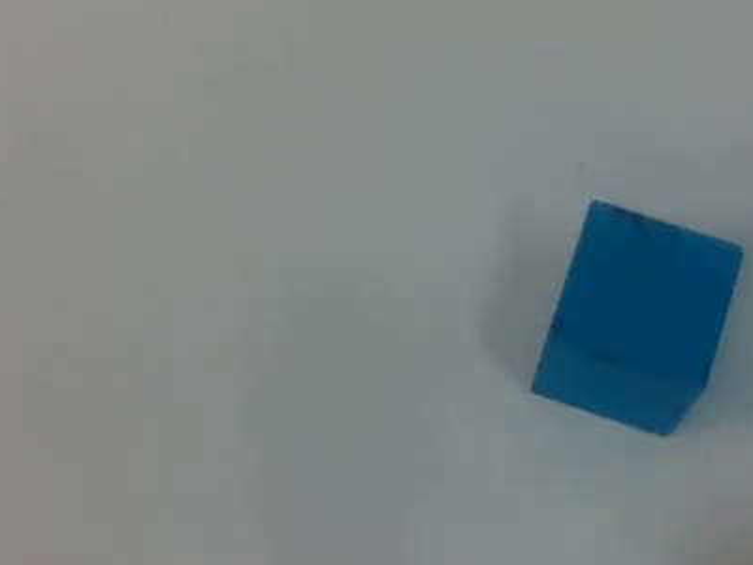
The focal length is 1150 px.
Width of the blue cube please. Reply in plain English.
I'd estimate 4.8 cm.
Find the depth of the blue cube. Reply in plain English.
Roughly 34.7 cm from the viewpoint.
